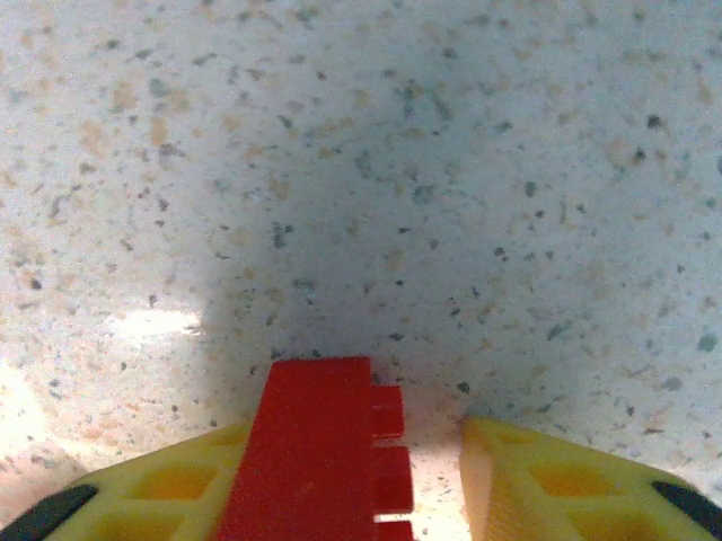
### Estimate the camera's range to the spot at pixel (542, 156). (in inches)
Maybe 2.8 in.

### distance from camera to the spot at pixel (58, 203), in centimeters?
Somewhere near 7.6 cm.

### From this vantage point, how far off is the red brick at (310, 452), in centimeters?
6.4 cm, roughly.

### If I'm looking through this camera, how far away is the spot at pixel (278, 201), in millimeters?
75 mm.

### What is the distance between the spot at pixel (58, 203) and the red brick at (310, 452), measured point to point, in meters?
Around 0.061 m, point to point.

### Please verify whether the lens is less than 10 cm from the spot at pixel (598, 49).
Yes.

